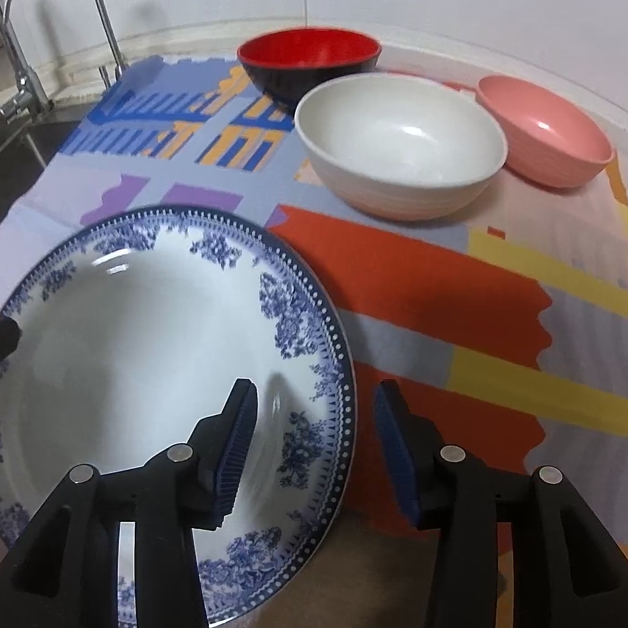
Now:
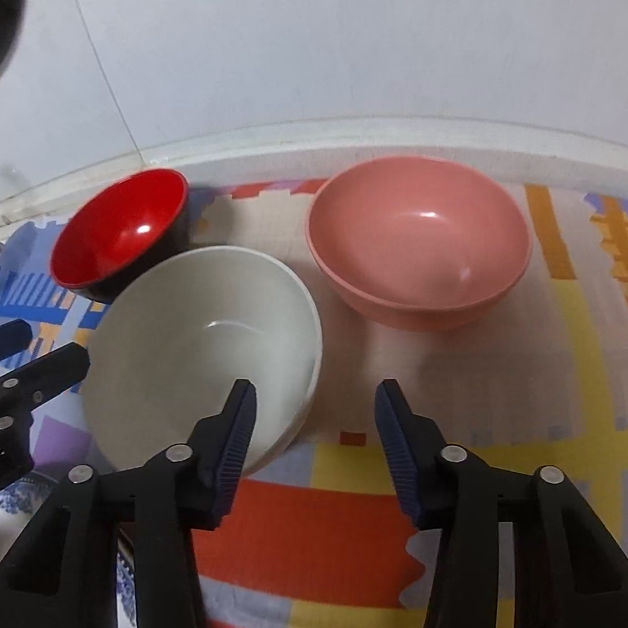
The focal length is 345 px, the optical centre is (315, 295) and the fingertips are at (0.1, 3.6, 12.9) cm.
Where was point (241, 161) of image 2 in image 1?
[400, 51]
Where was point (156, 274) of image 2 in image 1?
[362, 79]
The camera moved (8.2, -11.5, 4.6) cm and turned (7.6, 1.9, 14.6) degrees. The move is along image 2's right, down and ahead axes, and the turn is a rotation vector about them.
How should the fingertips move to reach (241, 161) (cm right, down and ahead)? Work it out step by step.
Match in image 1: (400, 51)
Lens distortion: too large to triangulate
Depth by eye ≈ 28.0 cm
Right of the camera ≈ -6.4 cm
Down from the camera ≈ -11.7 cm
From the fingertips = (right, down, depth) - fingertips = (-6.4, -11.7, 28.0) - (0.1, 3.6, 12.9) = (-6.5, -15.3, 15.1) cm
If I closed now, would that point be between the fingertips? no
